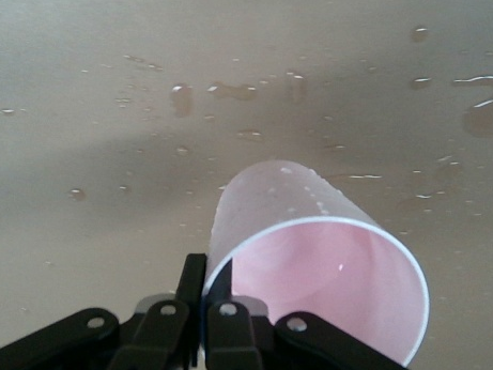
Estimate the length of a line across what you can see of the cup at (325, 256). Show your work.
Real span ≈ 8.3 cm
Endpoints: (215, 220), (426, 289)
Apparent span = √((426 - 215)² + (289 - 220)²) = 222 px
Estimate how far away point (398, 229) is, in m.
0.356
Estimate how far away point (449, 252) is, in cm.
36.8
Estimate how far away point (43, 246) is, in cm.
34.5
